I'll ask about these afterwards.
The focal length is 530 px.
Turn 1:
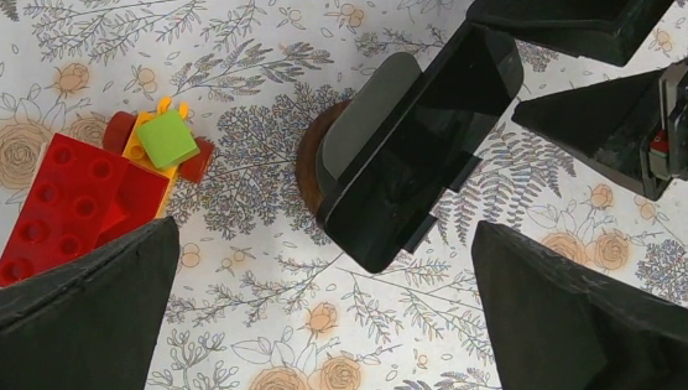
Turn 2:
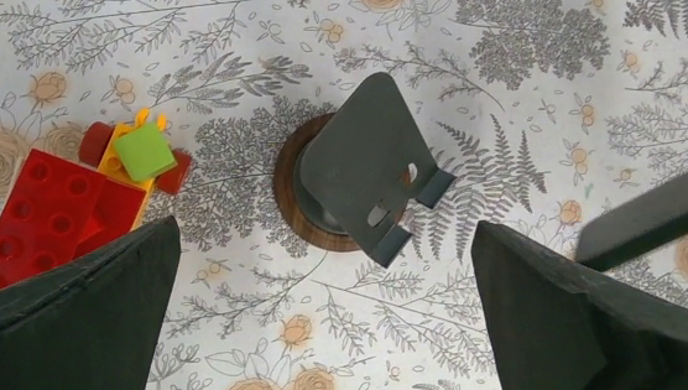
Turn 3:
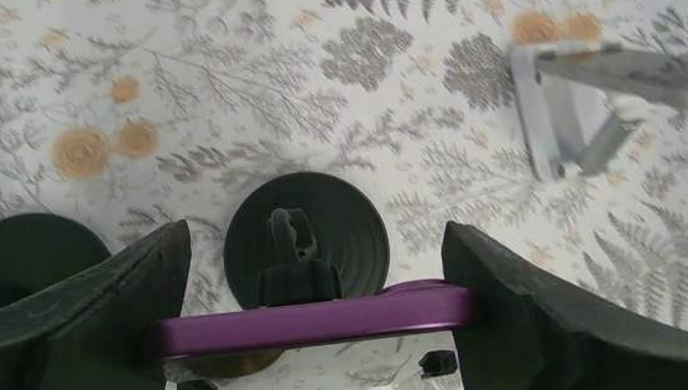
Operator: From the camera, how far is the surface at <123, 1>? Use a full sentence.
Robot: The surface at <123, 1> has a depth from the camera of 15.4 inches.
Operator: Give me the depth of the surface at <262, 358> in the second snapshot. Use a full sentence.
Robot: Relative to the camera, the surface at <262, 358> in the second snapshot sits at a depth of 13.7 inches.
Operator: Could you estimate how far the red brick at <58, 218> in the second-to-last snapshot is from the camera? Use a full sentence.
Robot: Seen from the camera, the red brick at <58, 218> in the second-to-last snapshot lies at a depth of 8.2 inches.
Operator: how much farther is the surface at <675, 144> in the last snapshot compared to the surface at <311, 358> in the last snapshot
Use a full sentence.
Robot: Relative to the camera, the surface at <675, 144> in the last snapshot is deeper than the surface at <311, 358> in the last snapshot by 12.1 inches.
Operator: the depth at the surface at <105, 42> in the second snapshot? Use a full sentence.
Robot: The surface at <105, 42> in the second snapshot has a depth from the camera of 13.1 inches.
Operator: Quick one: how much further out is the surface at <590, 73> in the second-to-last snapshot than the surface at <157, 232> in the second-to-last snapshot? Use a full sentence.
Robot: How much farther the surface at <590, 73> in the second-to-last snapshot is than the surface at <157, 232> in the second-to-last snapshot from the camera: 11.0 inches.
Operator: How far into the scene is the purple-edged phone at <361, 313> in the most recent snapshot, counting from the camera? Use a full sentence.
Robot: The depth of the purple-edged phone at <361, 313> in the most recent snapshot is 4.1 inches.
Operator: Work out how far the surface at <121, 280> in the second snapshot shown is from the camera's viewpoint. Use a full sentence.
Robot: The depth of the surface at <121, 280> in the second snapshot shown is 4.4 inches.
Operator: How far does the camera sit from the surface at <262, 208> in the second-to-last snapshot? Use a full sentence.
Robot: The picture puts the surface at <262, 208> in the second-to-last snapshot at a depth of 13.8 inches.
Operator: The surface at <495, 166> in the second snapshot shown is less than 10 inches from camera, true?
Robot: no
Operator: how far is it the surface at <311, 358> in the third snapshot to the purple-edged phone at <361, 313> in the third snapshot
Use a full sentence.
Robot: From the surface at <311, 358> in the third snapshot to the purple-edged phone at <361, 313> in the third snapshot it is 0.7 inches.
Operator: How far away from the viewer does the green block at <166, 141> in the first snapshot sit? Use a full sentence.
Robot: From the lens, the green block at <166, 141> in the first snapshot is about 11.1 inches away.
